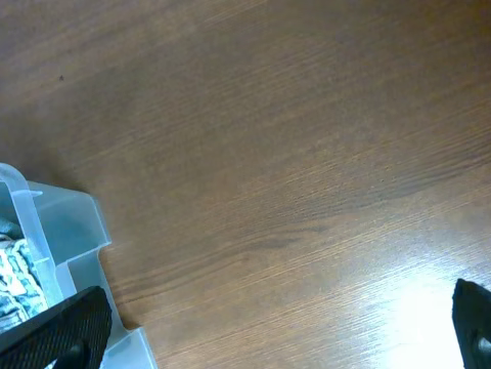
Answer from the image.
The depth of the container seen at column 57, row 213 is 0.296 m.
With respect to the fingers, the container is located on the left.
